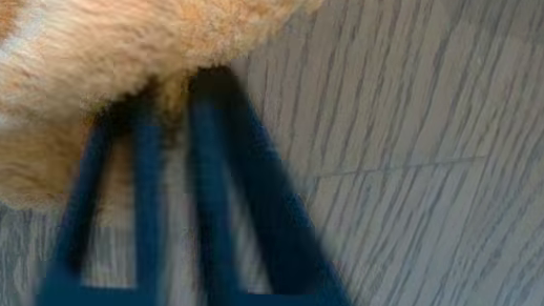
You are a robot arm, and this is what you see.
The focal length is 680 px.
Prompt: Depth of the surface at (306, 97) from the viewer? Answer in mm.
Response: 216 mm.

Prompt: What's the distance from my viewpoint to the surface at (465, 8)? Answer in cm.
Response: It's roughly 22.0 cm from the lens.

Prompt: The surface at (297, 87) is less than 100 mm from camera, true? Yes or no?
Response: No.

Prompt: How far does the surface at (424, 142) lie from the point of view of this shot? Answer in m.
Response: It's roughly 0.243 m from the lens.

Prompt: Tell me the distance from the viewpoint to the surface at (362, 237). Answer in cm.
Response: 25.8 cm or so.

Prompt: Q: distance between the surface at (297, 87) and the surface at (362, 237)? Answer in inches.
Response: About 2.8 in apart.

